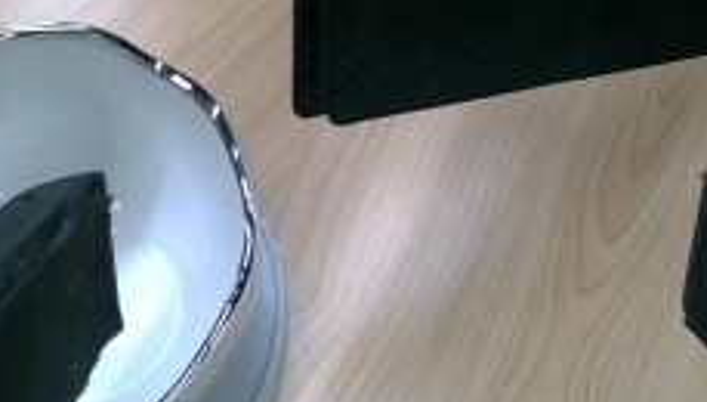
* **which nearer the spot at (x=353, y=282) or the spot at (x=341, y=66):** The spot at (x=341, y=66)
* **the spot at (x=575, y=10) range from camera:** 18.9 centimetres
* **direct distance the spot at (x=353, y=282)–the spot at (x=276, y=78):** 11.7 centimetres
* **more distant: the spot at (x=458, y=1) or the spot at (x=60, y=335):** The spot at (x=458, y=1)
